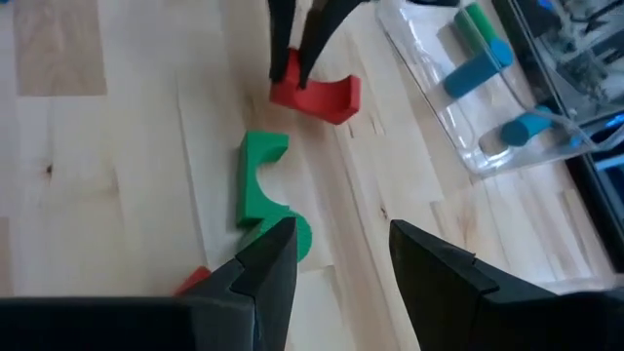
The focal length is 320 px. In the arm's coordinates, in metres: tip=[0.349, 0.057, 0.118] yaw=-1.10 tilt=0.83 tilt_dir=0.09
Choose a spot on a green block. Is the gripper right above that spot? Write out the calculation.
Green block: pixel (265, 145)
Spot straight below the gripper: (267, 268)
Offset right in the picture: about -0.013 m
Offset up in the picture: about 0.075 m
Picture right, in the arm's axes = (cos(yaw), sin(yaw)) = (cos(-1.10), sin(-1.10)) = (0.454, -0.891)
Picture up, in the arm's axes = (-sin(yaw), cos(yaw)) = (0.891, 0.454)
Move = offset right * picture right + offset up * picture up = -0.013 * (0.454, -0.891) + 0.075 * (0.891, 0.454) = (0.061, 0.046) m
New position = tip + move = (0.349, 0.057) + (0.061, 0.046) = (0.410, 0.103) m
Distance to move = sqrt(0.061^2 + 0.046^2) = 0.076 m
Lined up (within 0.02 m)? 0.076 >= 0.02, so no
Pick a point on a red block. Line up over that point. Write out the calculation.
Red block: pixel (328, 100)
Spot straight below the gripper: (267, 268)
Offset right in the picture: about 0.029 m
Offset up in the picture: about 0.117 m
Picture right, in the arm's axes = (cos(yaw), sin(yaw)) = (cos(-1.10), sin(-1.10)) = (0.454, -0.891)
Picture up, in the arm's axes = (-sin(yaw), cos(yaw)) = (0.891, 0.454)
Move = offset right * picture right + offset up * picture up = 0.029 * (0.454, -0.891) + 0.117 * (0.891, 0.454) = (0.117, 0.027) m
New position = tip + move = (0.349, 0.057) + (0.117, 0.027) = (0.466, 0.084) m
Distance to move = sqrt(0.117^2 + 0.027^2) = 0.120 m
Lined up before moving (within 0.02 m)? 0.120 >= 0.02, so no
